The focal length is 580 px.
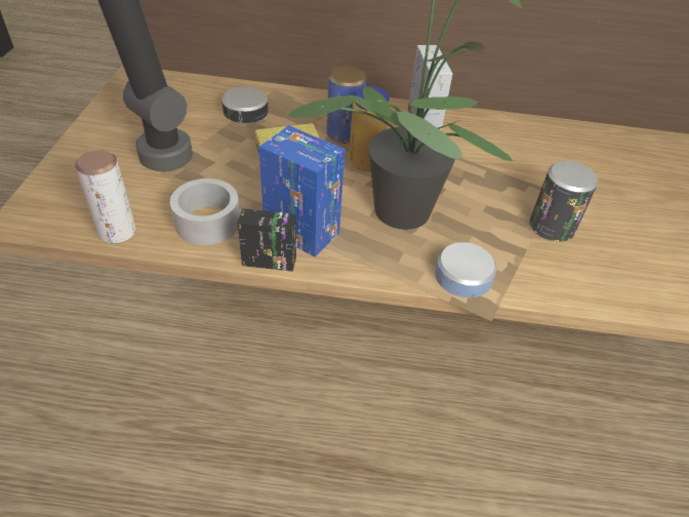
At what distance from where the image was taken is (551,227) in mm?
895

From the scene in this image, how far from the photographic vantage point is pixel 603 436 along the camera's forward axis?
1.548 m

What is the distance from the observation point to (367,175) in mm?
1010

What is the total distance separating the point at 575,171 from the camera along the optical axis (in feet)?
2.840

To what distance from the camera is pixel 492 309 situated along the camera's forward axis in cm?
81.3

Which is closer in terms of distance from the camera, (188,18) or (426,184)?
(426,184)

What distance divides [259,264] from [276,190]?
10.8cm

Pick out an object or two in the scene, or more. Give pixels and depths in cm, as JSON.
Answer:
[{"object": "box", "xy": [268, 239], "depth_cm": 80.1}, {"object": "can", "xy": [106, 196], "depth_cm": 79.7}]

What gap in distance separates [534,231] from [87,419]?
1.218 meters

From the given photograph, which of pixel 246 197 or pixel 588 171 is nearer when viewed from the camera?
pixel 588 171

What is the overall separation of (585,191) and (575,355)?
1031mm

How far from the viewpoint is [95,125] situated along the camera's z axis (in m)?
1.070

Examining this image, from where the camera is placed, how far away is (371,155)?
853mm

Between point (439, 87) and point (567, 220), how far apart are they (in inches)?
11.43

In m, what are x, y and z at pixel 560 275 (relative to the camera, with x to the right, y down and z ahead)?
(0.324, 0.025, 0.867)

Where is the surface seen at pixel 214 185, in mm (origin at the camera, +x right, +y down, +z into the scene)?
(-199, -113, 899)

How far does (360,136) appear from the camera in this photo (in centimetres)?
96.6

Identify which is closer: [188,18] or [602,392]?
[188,18]
